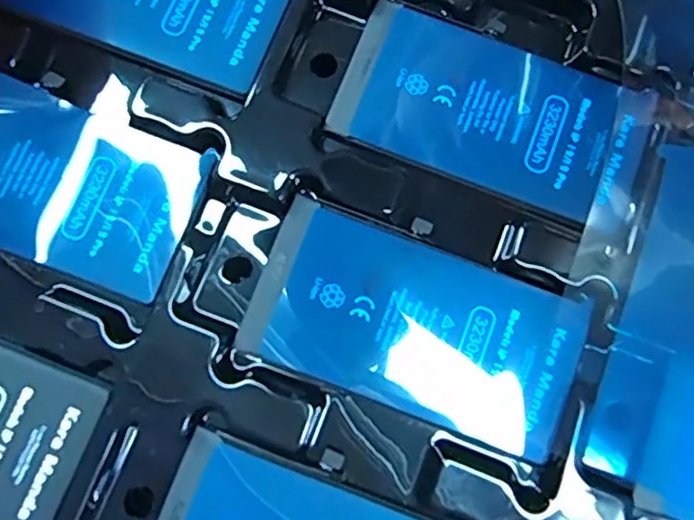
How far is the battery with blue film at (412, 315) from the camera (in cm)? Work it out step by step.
Opposite edges: (263, 272), (570, 389)
Real size: about 8.6 cm
Apparent size = sqrt((570 - 263)^2 + (389 - 272)^2) = 329 px
Focal length: about 640 px
Distance = focal length * real size / apparent size = 640 * 8.6 / 329 = 16.7 cm
